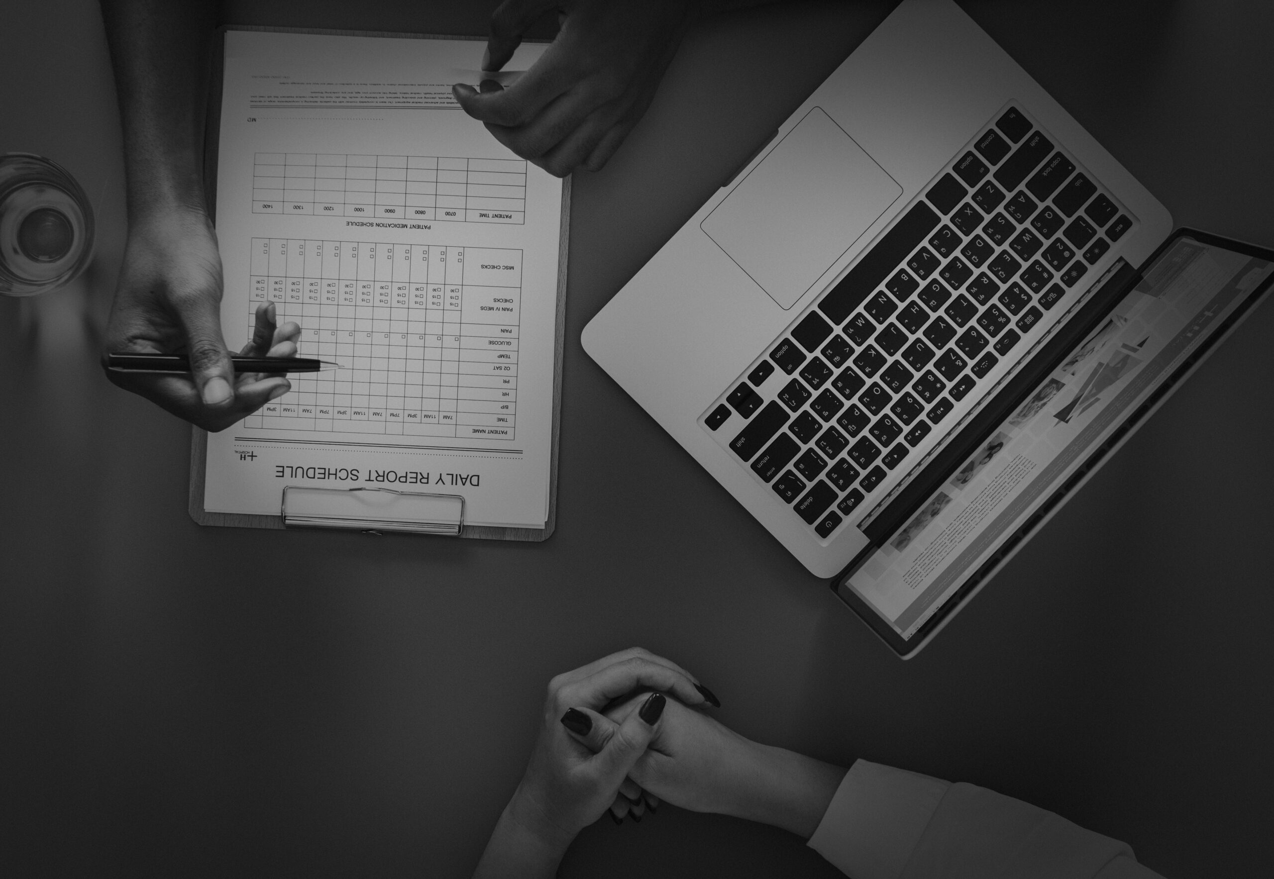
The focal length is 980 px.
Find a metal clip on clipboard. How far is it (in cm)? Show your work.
Pixel: (373, 510)
Opposite edges: (282, 505), (464, 515)
Size in pixels = √((464 − 282)² + (515 − 505)²) = 182 px
Physical size ≈ 11.3 cm
Depth = focal length × physical size ÷ size in pixels = 980 × 11.3 ÷ 182 = 60.8 cm
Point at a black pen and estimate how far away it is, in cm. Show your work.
Pixel: (236, 359)
Opposite edges: (106, 362), (343, 367)
Size in pixels = √((343 − 106)² + (367 − 362)²) = 237 px
Physical size ≈ 13.2 cm
Depth = focal length × physical size ÷ size in pixels = 980 × 13.2 ÷ 237 = 54.6 cm
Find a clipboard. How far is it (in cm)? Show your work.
Pixel: (369, 500)
Opposite edges: (280, 30), (403, 530)
Size in pixels = √((403 − 280)² + (530 − 30)²) = 515 px
Physical size ≈ 32.0 cm
Depth = focal length × physical size ÷ size in pixels = 980 × 32.0 ÷ 515 = 60.9 cm
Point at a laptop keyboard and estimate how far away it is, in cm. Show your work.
Pixel: (920, 323)
Opposite edges: (767, 483), (1077, 166)
Size in pixels = √((1077 − 767)² + (483 − 166)²) = 443 px
Physical size ≈ 26.2 cm
Depth = focal length × physical size ÷ size in pixels = 980 × 26.2 ÷ 443 = 58.0 cm
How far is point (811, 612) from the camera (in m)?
0.603
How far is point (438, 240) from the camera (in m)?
0.602
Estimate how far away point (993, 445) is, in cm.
54.1
